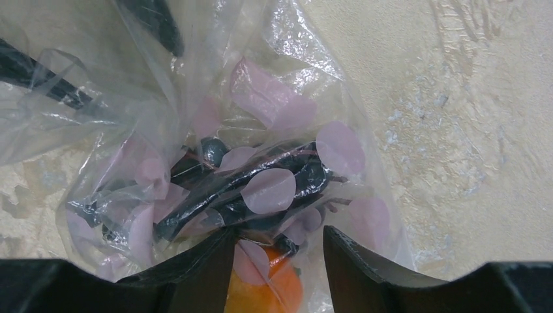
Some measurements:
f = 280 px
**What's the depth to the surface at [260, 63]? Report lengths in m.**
I'd estimate 0.179 m.

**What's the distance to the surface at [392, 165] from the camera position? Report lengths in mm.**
187 mm.

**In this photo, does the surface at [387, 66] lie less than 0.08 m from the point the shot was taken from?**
no

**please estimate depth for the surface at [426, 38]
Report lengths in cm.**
About 18.1 cm from the camera.

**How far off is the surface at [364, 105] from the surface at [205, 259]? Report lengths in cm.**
About 14.0 cm.

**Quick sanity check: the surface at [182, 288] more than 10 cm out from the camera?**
no

